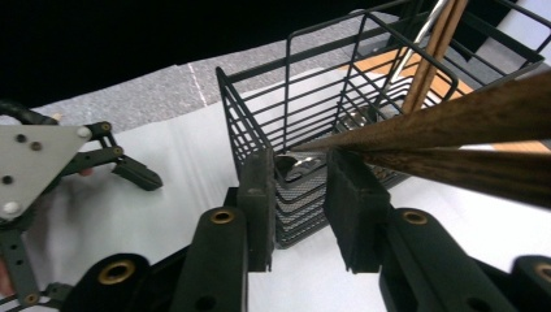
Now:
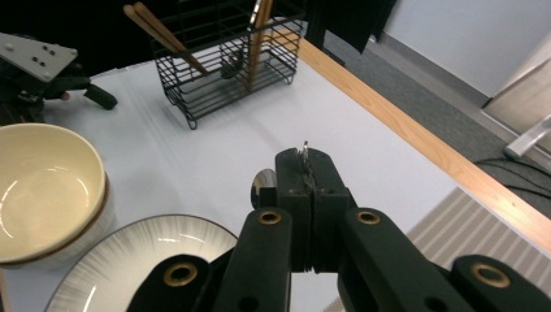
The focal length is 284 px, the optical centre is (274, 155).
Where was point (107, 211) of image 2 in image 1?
out of view
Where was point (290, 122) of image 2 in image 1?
hidden
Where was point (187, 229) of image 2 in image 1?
out of view
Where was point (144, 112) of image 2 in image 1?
[203, 200]
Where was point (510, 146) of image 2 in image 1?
out of view
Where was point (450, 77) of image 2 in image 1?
out of view
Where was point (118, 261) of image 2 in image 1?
out of view
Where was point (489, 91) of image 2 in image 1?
out of view
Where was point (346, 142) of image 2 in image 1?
out of view
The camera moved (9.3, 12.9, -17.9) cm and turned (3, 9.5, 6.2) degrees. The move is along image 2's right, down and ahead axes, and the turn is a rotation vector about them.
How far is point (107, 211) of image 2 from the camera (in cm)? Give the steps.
Same point in image 1: out of view, so can't triangulate
Depth by eye ≈ 26.8 cm
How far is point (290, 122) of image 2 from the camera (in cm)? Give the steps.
Same point in image 1: hidden, so can't triangulate
Depth by eye ≈ 44.0 cm
